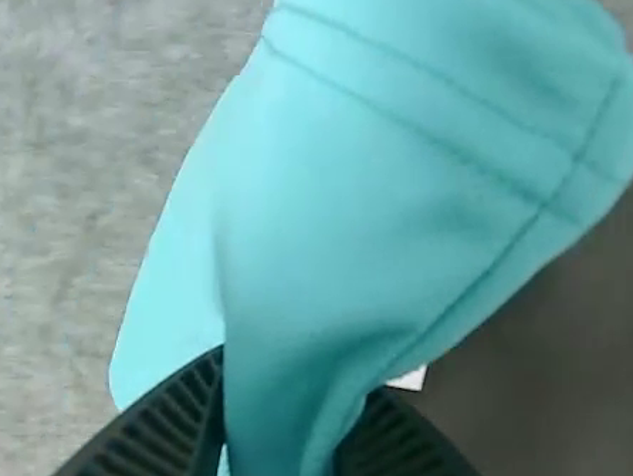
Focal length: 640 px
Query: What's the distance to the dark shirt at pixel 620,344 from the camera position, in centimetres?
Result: 21.0 cm.
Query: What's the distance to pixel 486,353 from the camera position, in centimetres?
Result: 21.3 cm.
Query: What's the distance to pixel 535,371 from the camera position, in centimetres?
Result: 21.3 cm.
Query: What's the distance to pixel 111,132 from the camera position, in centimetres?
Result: 25.3 cm.
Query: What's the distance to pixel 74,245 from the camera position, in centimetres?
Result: 25.5 cm.
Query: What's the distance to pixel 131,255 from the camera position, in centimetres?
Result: 25.5 cm.
